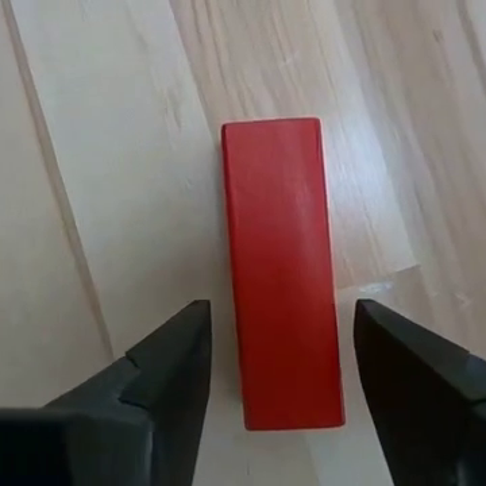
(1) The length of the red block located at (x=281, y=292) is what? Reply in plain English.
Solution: In real life, the red block located at (x=281, y=292) is about 7.3 centimeters long.
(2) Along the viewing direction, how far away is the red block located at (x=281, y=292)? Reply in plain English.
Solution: The distance from the camera to the red block located at (x=281, y=292) is 10.4 centimeters.
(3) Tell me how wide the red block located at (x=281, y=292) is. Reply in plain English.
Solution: The true width of the red block located at (x=281, y=292) is 2.4 centimeters.
